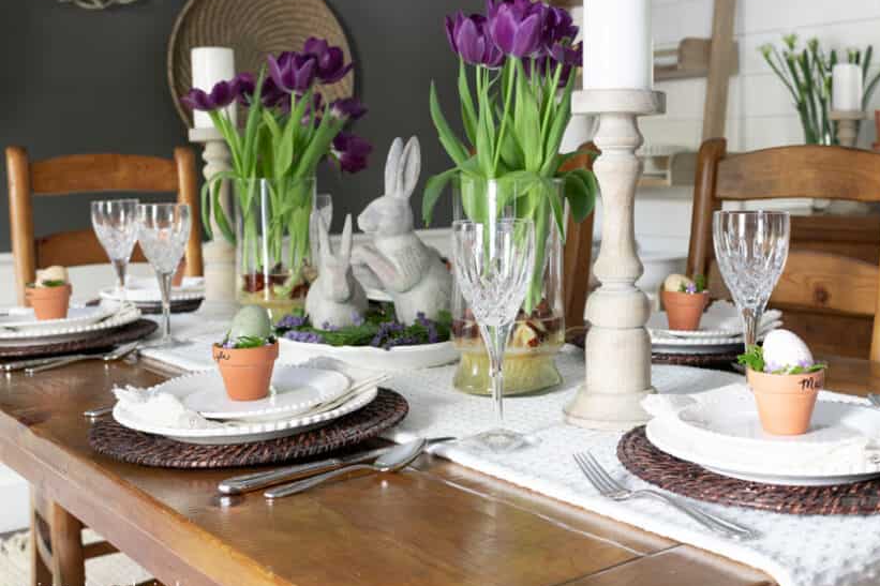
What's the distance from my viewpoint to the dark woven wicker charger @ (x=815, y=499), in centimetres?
That's 129.3 cm.

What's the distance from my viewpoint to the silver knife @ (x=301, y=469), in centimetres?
That's 141.5 cm.

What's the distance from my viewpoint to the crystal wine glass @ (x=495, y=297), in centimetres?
That's 152.6 cm.

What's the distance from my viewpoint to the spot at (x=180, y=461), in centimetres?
That's 143.2 cm.

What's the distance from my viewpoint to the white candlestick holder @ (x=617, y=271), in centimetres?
That's 162.6 cm.

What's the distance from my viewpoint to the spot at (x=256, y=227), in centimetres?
That's 212.0 cm.

